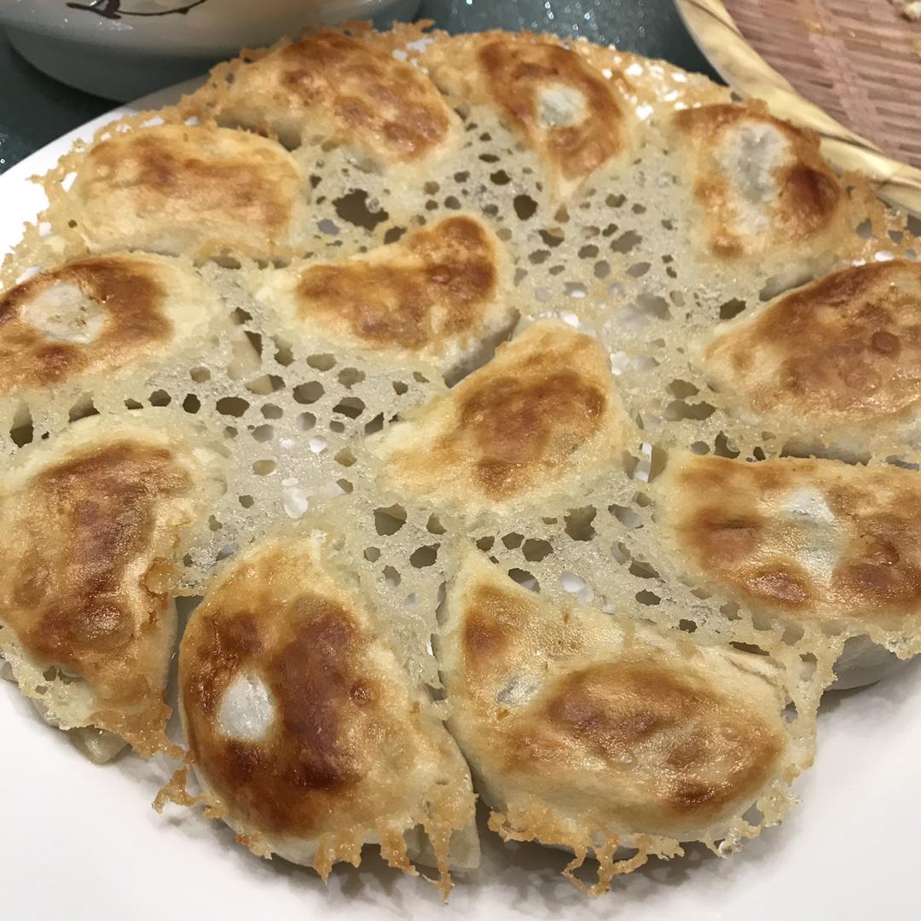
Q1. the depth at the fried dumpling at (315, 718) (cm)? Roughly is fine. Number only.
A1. 31

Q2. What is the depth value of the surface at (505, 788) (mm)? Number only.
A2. 306

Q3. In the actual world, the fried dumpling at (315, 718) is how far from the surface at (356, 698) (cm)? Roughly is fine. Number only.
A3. 1

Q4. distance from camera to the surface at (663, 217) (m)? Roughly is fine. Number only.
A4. 0.39

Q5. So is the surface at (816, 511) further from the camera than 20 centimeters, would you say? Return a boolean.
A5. true

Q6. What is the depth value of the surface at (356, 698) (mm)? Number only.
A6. 307

